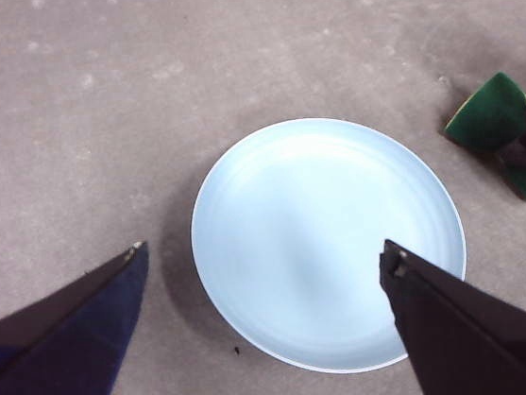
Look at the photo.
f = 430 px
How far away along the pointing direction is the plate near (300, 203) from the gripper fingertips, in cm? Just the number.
20.5
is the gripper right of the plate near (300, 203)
no
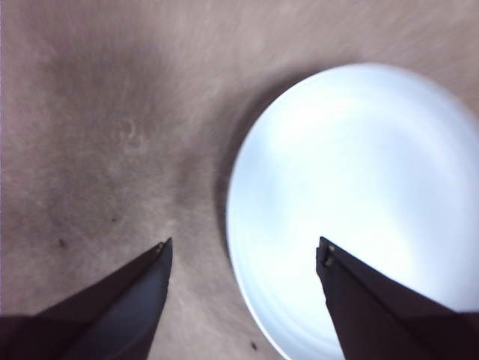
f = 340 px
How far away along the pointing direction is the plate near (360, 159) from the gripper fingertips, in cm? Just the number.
11.2
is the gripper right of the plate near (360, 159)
no
